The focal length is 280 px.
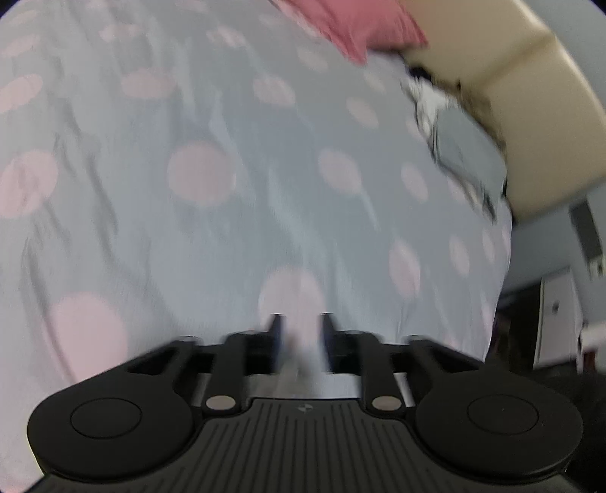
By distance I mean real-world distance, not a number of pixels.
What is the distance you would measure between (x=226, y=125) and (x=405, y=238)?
264 mm

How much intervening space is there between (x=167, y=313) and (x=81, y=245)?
3.39 inches

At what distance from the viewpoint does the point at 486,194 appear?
549 millimetres

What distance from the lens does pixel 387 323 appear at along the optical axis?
0.289 meters

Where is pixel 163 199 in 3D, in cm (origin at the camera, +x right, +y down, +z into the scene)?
(-11.8, -4.4, 21.2)

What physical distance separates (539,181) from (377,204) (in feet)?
2.490

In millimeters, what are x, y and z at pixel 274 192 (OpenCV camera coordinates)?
(-29, -59, 276)

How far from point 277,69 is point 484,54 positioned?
72.4 cm

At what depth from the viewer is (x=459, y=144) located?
0.528 m

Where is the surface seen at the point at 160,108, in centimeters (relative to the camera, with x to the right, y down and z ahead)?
(-15.0, -15.1, 24.0)

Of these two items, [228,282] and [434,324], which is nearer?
[228,282]

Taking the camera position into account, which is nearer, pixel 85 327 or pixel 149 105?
pixel 85 327

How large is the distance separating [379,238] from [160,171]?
25.0 cm

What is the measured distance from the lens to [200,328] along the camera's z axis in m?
0.192

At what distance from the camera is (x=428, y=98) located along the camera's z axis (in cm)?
54.8

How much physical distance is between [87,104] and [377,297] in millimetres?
374

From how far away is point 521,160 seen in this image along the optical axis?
67.7cm

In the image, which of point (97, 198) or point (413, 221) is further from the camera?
point (413, 221)

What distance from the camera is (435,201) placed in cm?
45.7

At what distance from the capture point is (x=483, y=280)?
0.466 metres

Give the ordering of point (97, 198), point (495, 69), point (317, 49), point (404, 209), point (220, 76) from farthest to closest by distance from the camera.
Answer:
point (495, 69) > point (317, 49) > point (404, 209) > point (220, 76) > point (97, 198)

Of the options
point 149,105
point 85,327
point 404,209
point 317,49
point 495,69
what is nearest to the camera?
point 85,327

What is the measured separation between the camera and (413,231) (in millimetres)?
382
